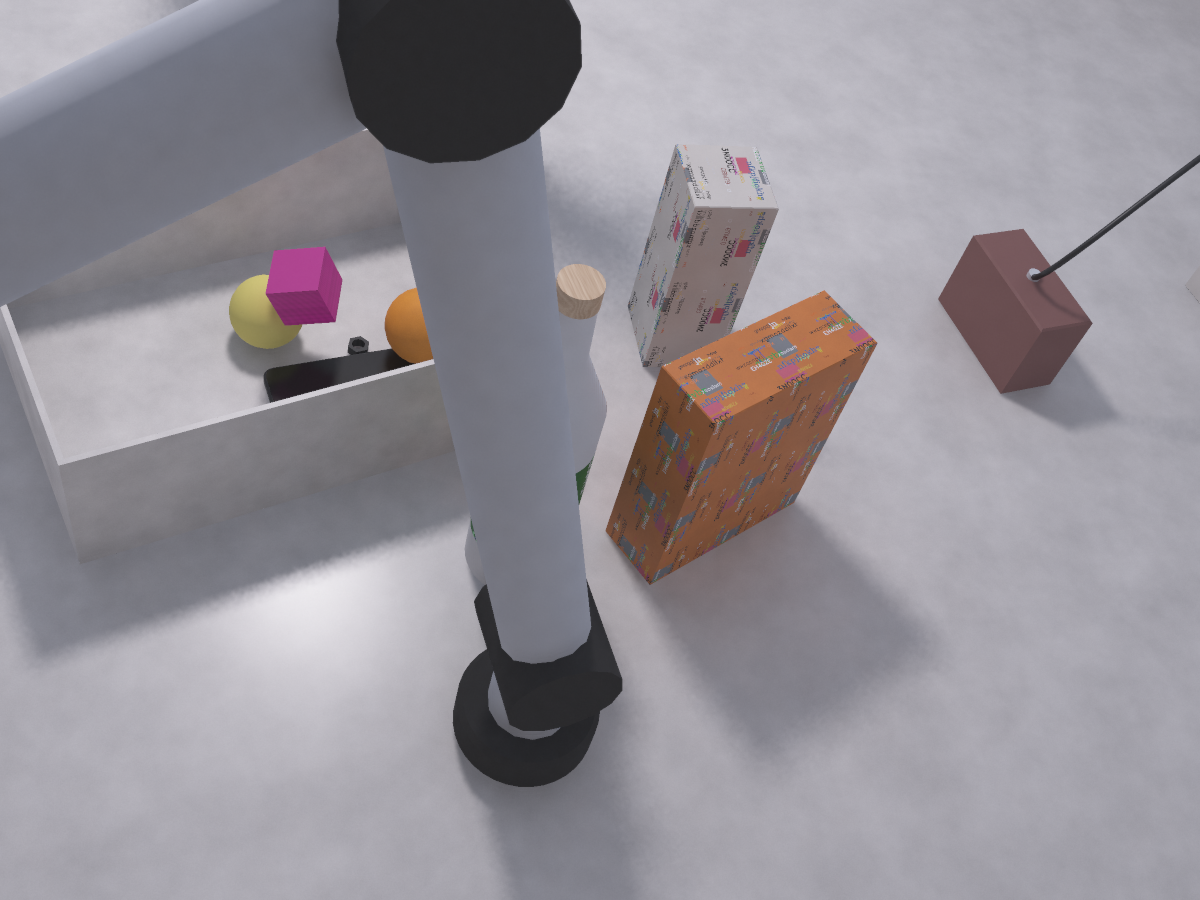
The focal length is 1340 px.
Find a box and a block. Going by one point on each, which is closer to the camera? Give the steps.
Box: pixel (735, 433), depth ≈ 92.0 cm
Block: pixel (304, 286), depth ≈ 102.9 cm
Comparison: 92.0 < 102.9
Answer: box
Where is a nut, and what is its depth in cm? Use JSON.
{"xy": [358, 342], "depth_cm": 112.9}
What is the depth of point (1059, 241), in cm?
140.3
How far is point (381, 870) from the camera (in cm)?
87.1
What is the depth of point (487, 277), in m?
0.521
